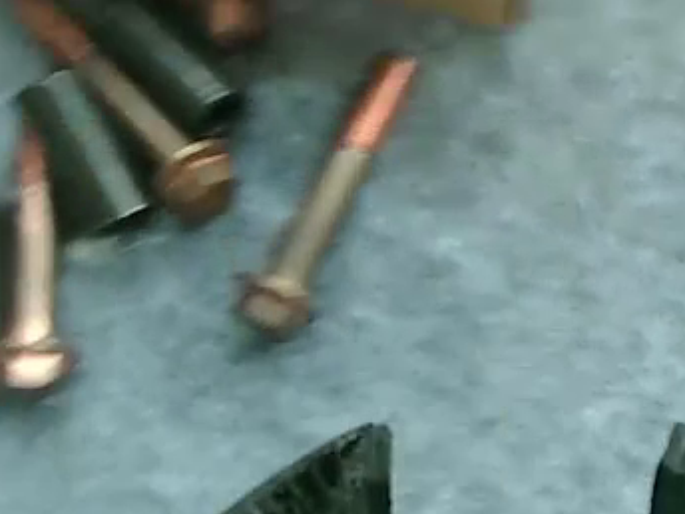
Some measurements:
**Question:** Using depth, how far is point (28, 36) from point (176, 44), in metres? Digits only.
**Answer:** 0.042

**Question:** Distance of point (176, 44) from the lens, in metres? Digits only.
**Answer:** 0.214

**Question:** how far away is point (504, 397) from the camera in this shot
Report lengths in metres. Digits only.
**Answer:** 0.199

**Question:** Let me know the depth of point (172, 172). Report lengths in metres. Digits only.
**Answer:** 0.203

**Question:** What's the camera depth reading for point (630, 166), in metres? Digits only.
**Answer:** 0.208

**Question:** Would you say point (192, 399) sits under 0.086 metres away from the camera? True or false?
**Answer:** False

